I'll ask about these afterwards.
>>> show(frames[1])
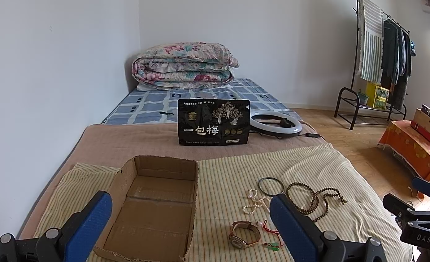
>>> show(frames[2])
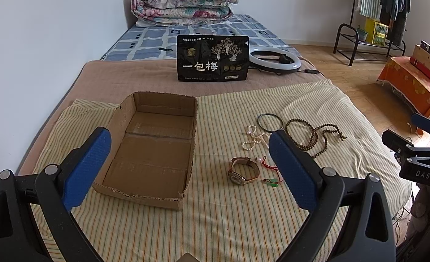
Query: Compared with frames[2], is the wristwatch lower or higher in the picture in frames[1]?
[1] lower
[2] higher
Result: 1
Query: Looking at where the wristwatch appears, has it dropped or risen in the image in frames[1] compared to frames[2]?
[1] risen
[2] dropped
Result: 2
